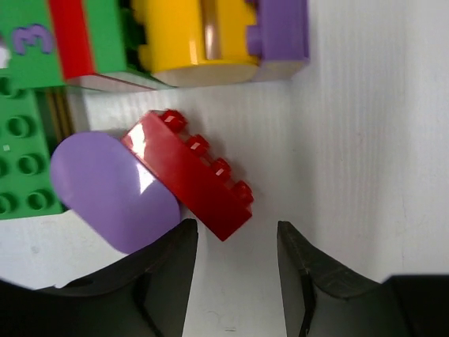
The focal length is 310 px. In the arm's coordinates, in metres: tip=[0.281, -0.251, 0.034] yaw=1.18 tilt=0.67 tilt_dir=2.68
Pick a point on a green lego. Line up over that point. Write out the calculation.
Green lego: at (34, 124)
Going straight down, the gripper lands at: (235, 227)
Error right in the picture ≈ -0.084 m
Error up in the picture ≈ 0.049 m
Picture right, in the arm's axes = (cos(yaw), sin(yaw)) = (cos(1.18), sin(1.18)) = (0.381, 0.925)
Picture up, in the arm's axes = (-sin(yaw), cos(yaw)) = (-0.925, 0.381)
Move = error right × picture right + error up × picture up = -0.084 × (0.381, 0.925) + 0.049 × (-0.925, 0.381) = (-0.077, -0.059) m
New position = tip + move = (0.281, -0.251) + (-0.077, -0.059) = (0.204, -0.310) m
Length of the move = √((-0.077)² + (-0.059)²) = 0.097 m
Already lined up (within 0.02 m)? 0.097 ≥ 0.02, so no
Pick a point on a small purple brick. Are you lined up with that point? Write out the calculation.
Small purple brick: at (99, 179)
Going straight down, the gripper lands at: (235, 227)
Error right in the picture ≈ -0.059 m
Error up in the picture ≈ 0.025 m
Picture right, in the arm's axes = (cos(yaw), sin(yaw)) = (cos(1.18), sin(1.18)) = (0.381, 0.925)
Picture up, in the arm's axes = (-sin(yaw), cos(yaw)) = (-0.925, 0.381)
Move = error right × picture right + error up × picture up = -0.059 × (0.381, 0.925) + 0.025 × (-0.925, 0.381) = (-0.046, -0.045) m
New position = tip + move = (0.281, -0.251) + (-0.046, -0.045) = (0.235, -0.296) m
Length of the move = √((-0.046)² + (-0.045)²) = 0.064 m
Lined up (within 0.02 m)? 0.064 ≥ 0.02, so no
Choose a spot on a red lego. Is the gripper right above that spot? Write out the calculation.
Red lego: at (176, 156)
Going straight down, the gripper lands at: (235, 227)
Error right in the picture ≈ -0.024 m
Error up in the picture ≈ 0.035 m
Picture right, in the arm's axes = (cos(yaw), sin(yaw)) = (cos(1.18), sin(1.18)) = (0.381, 0.925)
Picture up, in the arm's axes = (-sin(yaw), cos(yaw)) = (-0.925, 0.381)
Move = error right × picture right + error up × picture up = -0.024 × (0.381, 0.925) + 0.035 × (-0.925, 0.381) = (-0.042, -0.009) m
New position = tip + move = (0.281, -0.251) + (-0.042, -0.009) = (0.239, -0.260) m
Length of the move = √((-0.042)² + (-0.009)²) = 0.043 m
Lined up (within 0.02 m)? 0.043 ≥ 0.02, so no
